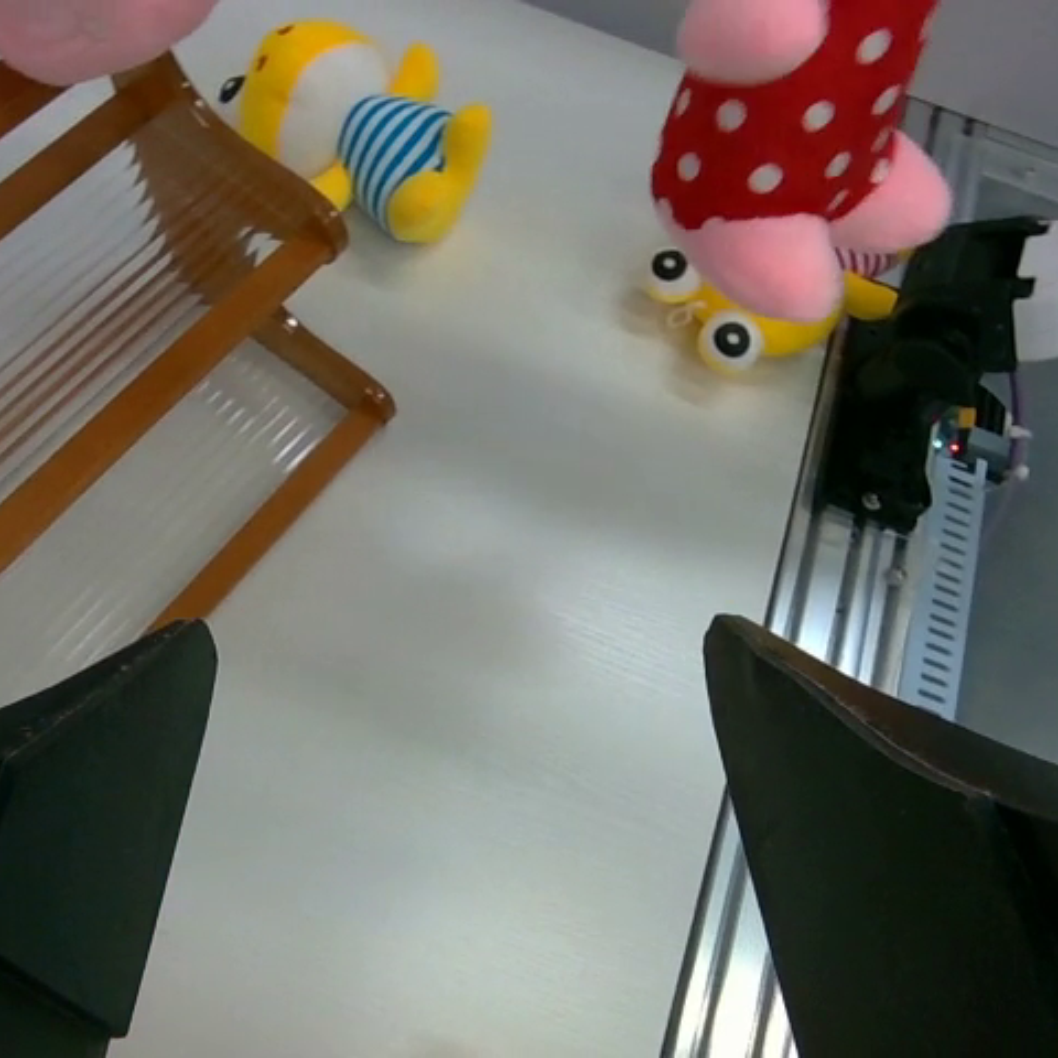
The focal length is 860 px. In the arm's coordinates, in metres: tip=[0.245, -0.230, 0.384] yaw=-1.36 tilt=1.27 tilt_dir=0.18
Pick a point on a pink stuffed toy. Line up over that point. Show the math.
Pink stuffed toy: pixel (58, 42)
Going straight down, the gripper lands at: (404, 812)
Error right in the picture ≈ -0.113 m
Error up in the picture ≈ 0.185 m
Picture right, in the arm's axes = (cos(yaw), sin(yaw)) = (cos(-1.36), sin(-1.36)) = (0.209, -0.978)
Picture up, in the arm's axes = (-sin(yaw), cos(yaw)) = (0.978, 0.209)
Move = error right * picture right + error up * picture up = -0.113 * (0.209, -0.978) + 0.185 * (0.978, 0.209) = (0.157, 0.149) m
Goal = tip + move = (0.245, -0.230) + (0.157, 0.149) = (0.402, -0.081) m
Length of the move = sqrt(0.157^2 + 0.149^2) = 0.216 m
Lined up before the move (within 0.02 m)? 0.216 >= 0.02, so no
